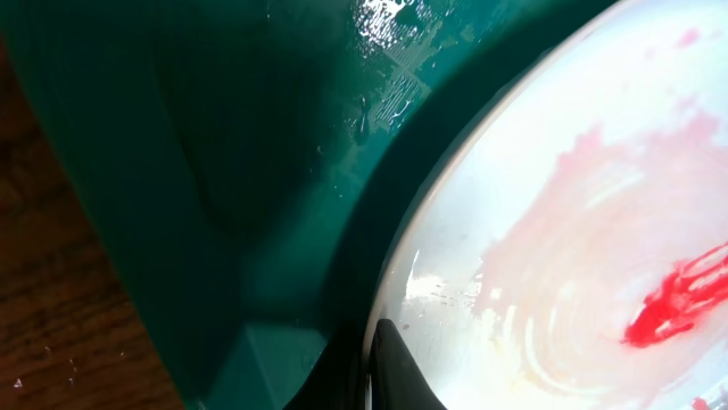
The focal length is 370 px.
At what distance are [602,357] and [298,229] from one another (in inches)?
4.42

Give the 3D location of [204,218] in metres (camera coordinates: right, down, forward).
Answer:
(-0.036, 0.003, 0.082)

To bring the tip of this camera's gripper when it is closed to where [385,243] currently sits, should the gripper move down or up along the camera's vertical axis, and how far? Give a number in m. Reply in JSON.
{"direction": "up", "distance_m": 0.025}

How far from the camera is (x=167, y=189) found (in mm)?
78

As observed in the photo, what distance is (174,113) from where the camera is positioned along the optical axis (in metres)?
0.073

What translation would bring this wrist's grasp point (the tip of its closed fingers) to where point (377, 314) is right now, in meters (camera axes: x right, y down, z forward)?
(0.004, -0.005, 0.002)

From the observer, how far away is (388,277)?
0.094 metres

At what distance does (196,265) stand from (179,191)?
1.8cm

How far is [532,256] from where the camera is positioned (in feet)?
0.336

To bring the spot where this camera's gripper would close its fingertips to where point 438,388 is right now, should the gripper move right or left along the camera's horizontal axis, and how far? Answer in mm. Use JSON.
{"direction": "right", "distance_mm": 23}

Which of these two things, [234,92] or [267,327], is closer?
[234,92]

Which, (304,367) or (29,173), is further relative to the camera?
(304,367)

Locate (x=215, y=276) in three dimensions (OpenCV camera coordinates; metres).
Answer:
(-0.036, 0.016, 0.087)

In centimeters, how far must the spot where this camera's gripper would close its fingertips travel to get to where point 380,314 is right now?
0.7

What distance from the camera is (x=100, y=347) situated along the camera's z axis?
0.093 metres

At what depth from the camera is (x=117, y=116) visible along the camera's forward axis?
7.2cm

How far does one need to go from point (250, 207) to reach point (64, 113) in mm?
39

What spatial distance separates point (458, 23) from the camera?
3.01 inches

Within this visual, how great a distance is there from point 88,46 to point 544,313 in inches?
5.09

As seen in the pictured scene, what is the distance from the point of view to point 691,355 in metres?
0.132

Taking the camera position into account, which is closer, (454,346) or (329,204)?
(329,204)

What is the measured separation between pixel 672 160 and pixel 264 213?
108 mm

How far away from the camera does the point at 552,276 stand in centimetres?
10.6

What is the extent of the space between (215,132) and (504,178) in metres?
0.067

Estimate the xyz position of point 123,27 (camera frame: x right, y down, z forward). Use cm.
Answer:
(-4.4, -3.2, 6.6)
